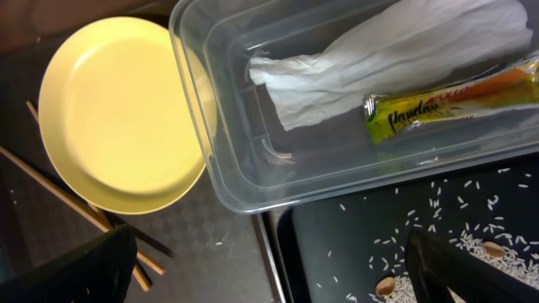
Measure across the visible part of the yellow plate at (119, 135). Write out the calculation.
Physical size ≈ 18.8 cm
Edge pixels: (88, 25), (141, 213)
Size in pixels = sqrt((141 - 88)^2 + (213 - 25)^2) = 195 px
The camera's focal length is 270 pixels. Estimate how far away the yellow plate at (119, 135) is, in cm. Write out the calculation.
Depth = focal length * physical size / size in pixels = 270 * 18.8 / 195 = 26.0 cm
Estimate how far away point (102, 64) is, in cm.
27.5
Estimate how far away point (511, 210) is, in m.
0.232
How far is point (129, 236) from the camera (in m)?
0.092
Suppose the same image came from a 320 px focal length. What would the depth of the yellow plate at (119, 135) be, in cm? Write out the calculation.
Depth = focal length * physical size / size in pixels = 320 * 18.8 / 195 = 30.9 cm
